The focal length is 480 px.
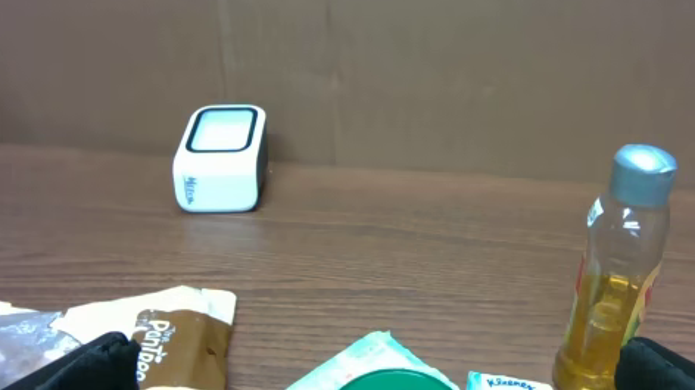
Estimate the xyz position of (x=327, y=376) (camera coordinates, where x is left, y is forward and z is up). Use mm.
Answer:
(11, 298, -111)

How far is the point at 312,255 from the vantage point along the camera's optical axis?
0.462 meters

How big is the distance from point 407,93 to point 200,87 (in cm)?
28.1

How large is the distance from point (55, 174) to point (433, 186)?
0.498m

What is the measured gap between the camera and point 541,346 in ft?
1.113

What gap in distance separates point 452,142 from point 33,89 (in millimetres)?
616

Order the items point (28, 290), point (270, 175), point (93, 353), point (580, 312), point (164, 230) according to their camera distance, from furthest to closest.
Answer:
point (270, 175) > point (164, 230) > point (28, 290) > point (580, 312) > point (93, 353)

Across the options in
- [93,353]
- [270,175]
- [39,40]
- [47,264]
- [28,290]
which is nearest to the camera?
[93,353]

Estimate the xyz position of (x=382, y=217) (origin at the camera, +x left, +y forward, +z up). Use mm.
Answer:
(-39, 525, -24)

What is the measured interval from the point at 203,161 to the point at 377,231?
201 mm

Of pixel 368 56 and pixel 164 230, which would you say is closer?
pixel 164 230

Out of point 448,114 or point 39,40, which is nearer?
point 448,114

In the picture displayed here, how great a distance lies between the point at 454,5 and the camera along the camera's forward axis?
0.534m

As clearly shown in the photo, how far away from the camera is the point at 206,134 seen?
0.559 m

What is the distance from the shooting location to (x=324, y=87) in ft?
2.024

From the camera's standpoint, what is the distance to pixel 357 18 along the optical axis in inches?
22.37

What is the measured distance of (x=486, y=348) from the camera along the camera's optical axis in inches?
13.49

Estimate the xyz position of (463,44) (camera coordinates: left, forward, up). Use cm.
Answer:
(-13.7, 55.1, 17.8)

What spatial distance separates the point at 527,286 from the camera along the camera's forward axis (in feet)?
1.323

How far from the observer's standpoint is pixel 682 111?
51.9 cm

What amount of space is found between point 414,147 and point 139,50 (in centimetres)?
39.3

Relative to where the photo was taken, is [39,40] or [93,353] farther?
[39,40]

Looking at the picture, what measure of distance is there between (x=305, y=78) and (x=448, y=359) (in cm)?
40.8
